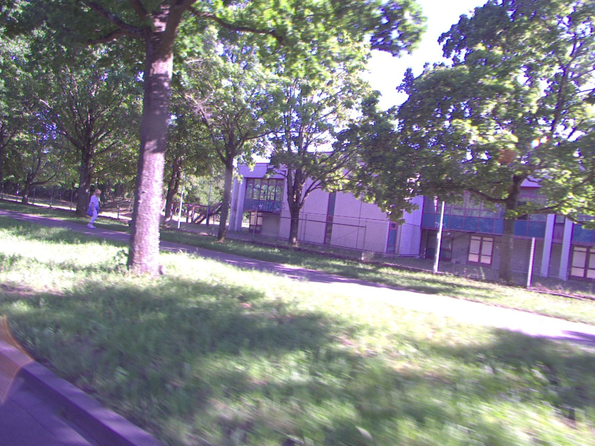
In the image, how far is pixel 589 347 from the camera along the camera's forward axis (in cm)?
529

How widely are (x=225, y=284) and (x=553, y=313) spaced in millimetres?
6939

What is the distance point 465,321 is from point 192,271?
5351mm

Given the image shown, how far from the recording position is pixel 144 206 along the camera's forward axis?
6.51 metres

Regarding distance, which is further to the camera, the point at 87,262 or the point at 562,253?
the point at 562,253

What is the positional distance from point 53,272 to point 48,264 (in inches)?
43.1

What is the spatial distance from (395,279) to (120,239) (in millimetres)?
9792

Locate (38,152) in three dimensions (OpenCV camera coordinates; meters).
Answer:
(-22.56, -5.92, 33.32)

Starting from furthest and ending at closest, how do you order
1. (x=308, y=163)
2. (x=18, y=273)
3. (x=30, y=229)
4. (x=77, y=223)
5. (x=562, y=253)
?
(x=562, y=253) → (x=77, y=223) → (x=308, y=163) → (x=30, y=229) → (x=18, y=273)

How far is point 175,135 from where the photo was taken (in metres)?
21.8

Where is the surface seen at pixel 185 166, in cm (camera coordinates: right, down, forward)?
(-854, -412, 2847)

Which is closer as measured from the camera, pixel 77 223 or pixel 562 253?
pixel 77 223

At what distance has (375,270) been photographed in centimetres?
1290

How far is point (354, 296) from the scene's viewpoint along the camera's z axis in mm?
7038

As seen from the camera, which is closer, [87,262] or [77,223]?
[87,262]

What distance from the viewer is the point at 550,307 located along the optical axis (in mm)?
8673

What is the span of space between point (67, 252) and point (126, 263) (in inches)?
120

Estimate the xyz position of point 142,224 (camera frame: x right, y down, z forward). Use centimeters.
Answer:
(-268, 3, 648)

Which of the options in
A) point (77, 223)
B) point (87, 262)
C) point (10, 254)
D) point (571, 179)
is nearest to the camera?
point (87, 262)

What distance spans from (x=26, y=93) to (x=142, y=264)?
54.9 feet

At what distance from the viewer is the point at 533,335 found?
18.6 ft

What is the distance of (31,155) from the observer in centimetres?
3424

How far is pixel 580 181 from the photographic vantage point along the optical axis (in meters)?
11.8
